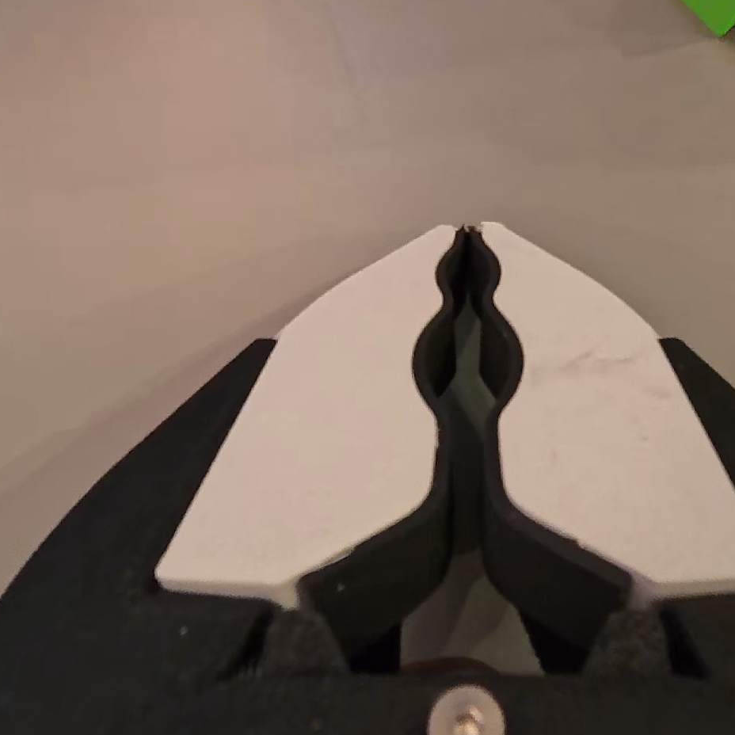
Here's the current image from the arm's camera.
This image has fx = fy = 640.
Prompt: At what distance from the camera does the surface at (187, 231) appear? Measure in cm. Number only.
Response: 15.2

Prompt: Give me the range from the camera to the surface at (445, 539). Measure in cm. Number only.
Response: 7.7

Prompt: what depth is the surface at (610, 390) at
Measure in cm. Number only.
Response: 8.2

